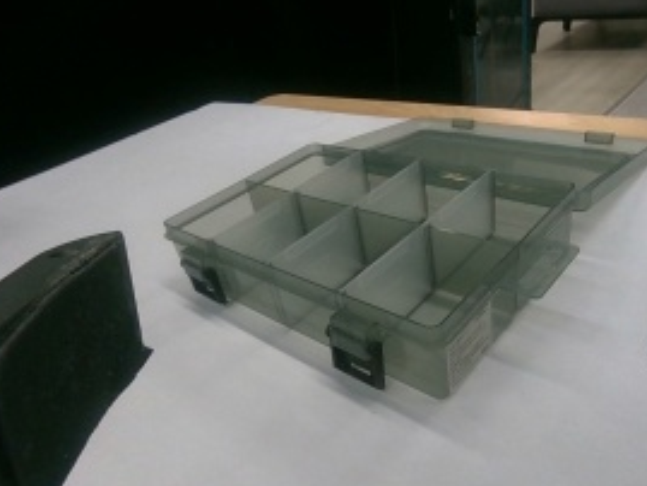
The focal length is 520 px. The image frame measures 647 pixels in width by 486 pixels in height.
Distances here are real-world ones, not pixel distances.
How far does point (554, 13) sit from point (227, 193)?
128.87 inches

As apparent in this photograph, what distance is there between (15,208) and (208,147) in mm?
193

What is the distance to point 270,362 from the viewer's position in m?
0.25

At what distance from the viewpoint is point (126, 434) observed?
0.755 ft

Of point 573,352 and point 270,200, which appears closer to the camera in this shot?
point 573,352

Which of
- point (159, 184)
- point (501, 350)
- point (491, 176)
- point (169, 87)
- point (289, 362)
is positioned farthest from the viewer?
point (169, 87)

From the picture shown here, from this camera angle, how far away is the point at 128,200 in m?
0.48

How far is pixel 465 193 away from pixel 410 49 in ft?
3.62

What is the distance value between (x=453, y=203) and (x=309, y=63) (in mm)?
933

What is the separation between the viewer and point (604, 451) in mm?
169

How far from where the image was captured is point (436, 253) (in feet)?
0.84

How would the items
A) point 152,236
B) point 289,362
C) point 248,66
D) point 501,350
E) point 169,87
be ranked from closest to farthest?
1. point 501,350
2. point 289,362
3. point 152,236
4. point 169,87
5. point 248,66

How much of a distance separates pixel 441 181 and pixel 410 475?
186 mm

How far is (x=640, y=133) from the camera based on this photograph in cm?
41.3

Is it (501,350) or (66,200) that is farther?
(66,200)

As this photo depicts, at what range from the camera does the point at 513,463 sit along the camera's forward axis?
6.83 inches

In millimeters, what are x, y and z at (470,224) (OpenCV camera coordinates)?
(79, -10, 277)

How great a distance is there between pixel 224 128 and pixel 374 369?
46.9cm

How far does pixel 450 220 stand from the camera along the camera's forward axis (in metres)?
0.27

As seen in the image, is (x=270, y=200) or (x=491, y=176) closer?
(x=491, y=176)

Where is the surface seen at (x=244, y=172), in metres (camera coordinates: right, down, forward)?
(-0.070, -0.063, 0.477)

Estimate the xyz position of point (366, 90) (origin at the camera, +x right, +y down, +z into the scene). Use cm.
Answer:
(10.6, -36.6, 126.3)

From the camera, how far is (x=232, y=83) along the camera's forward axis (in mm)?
1005
